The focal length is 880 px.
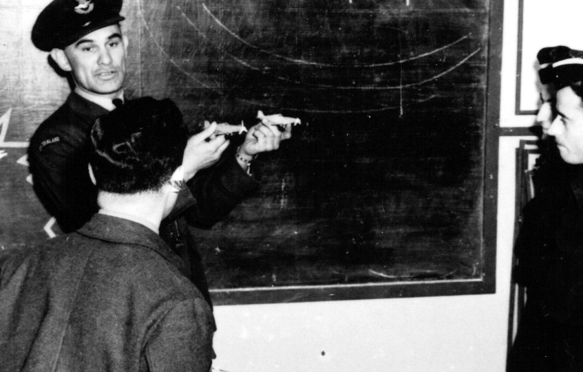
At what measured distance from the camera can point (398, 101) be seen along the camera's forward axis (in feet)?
10.2

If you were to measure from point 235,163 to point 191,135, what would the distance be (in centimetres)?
17

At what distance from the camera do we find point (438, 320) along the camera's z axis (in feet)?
10.7

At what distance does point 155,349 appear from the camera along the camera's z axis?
1.55 meters

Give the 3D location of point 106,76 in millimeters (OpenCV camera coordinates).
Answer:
(-571, -337, 2764)

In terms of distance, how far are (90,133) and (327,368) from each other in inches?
69.0

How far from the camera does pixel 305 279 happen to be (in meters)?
3.13

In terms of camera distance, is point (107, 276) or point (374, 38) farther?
point (374, 38)

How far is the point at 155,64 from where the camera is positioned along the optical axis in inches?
115

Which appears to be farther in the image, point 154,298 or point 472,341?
point 472,341

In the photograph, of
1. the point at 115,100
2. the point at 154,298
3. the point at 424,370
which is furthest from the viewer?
the point at 424,370

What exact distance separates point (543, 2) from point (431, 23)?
44 centimetres

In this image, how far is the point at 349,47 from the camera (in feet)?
10.0

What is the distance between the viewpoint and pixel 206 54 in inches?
117

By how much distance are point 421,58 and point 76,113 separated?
119 centimetres

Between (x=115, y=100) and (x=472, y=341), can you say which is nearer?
(x=115, y=100)

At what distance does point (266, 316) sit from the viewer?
3.13 meters

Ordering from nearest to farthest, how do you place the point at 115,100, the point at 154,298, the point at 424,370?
the point at 154,298
the point at 115,100
the point at 424,370

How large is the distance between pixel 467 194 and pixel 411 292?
0.42 m

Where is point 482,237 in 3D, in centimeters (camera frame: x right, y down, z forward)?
(71, 19, 324)

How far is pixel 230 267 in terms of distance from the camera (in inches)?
121

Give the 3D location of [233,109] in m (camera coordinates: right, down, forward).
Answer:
(-0.19, -0.26, 2.99)

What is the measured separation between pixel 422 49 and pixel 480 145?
410 mm
